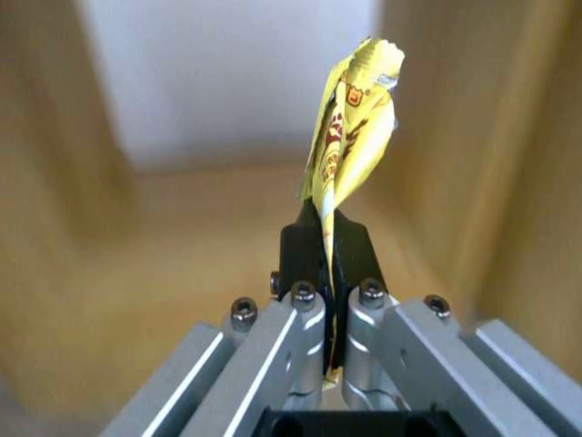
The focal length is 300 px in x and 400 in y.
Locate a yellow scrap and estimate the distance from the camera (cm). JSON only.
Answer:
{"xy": [351, 127], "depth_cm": 11.9}

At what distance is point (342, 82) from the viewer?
11.9 centimetres

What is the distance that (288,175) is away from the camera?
37.0cm

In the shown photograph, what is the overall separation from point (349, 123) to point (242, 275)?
220 mm

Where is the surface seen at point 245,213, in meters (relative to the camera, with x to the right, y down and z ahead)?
(-0.055, -0.005, 0.344)

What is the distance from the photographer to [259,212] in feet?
1.122

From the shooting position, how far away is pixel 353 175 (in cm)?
11.7

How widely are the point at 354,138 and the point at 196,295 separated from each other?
25.4 cm

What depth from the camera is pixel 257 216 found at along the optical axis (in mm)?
340

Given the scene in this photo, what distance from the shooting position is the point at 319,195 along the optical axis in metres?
0.118

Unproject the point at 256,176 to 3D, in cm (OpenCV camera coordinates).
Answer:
(-4.5, -4.1, 36.8)

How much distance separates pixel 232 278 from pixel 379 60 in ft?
0.779

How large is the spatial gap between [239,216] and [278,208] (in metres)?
0.046

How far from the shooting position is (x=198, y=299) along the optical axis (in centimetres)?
31.8

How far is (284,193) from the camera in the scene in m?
0.358
